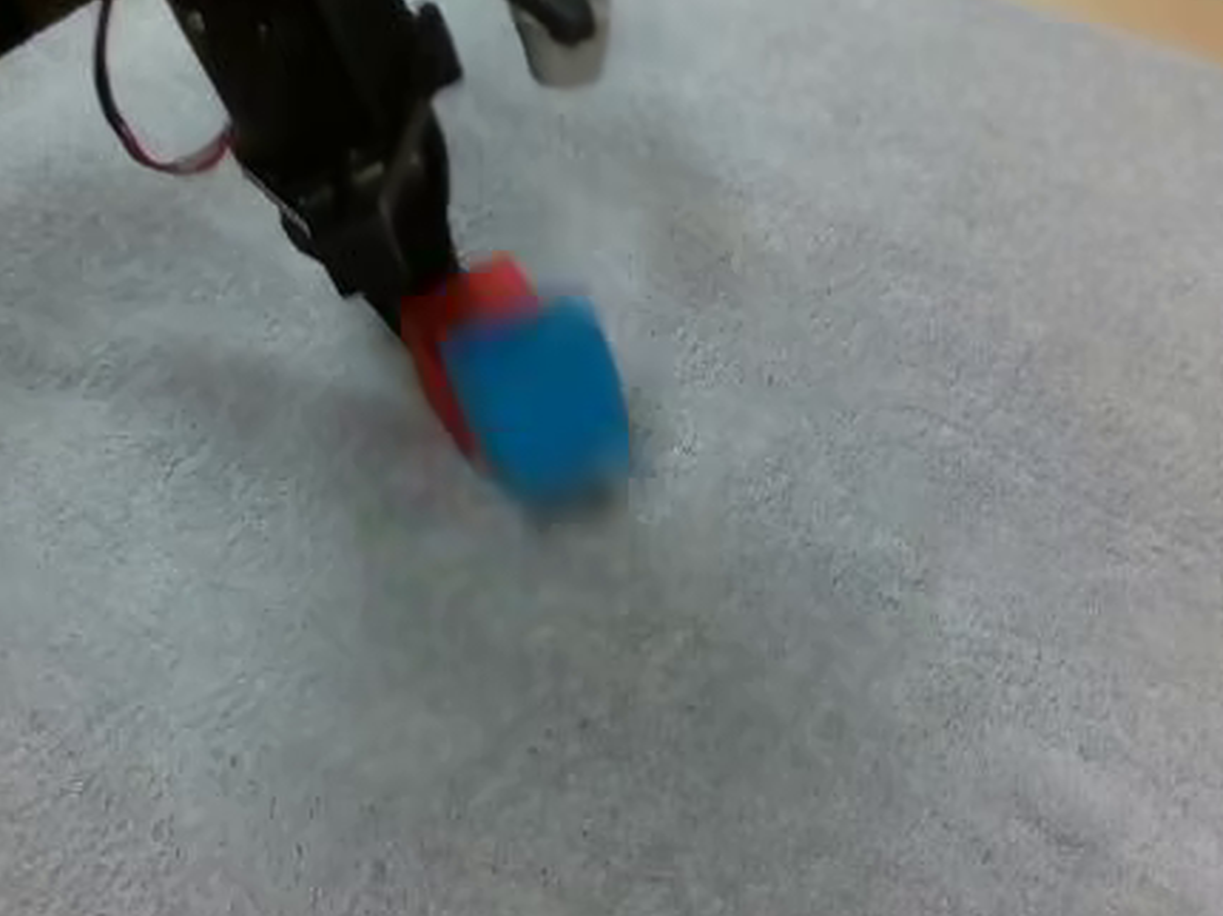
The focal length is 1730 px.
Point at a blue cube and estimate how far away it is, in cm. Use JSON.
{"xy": [544, 396], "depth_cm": 48.5}
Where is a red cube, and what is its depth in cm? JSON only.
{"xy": [459, 317], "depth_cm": 50.5}
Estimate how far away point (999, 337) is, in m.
0.54
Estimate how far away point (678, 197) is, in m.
0.61
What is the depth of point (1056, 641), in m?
0.47
